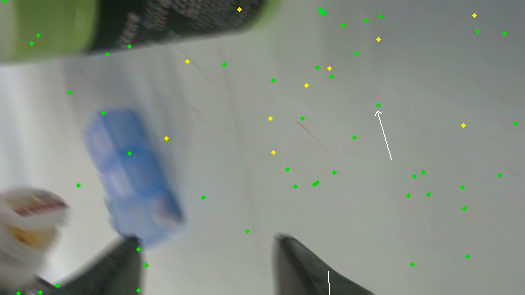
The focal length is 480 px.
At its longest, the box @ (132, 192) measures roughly 8.6 centimeters.
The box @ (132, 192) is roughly 3.9 centimeters across.
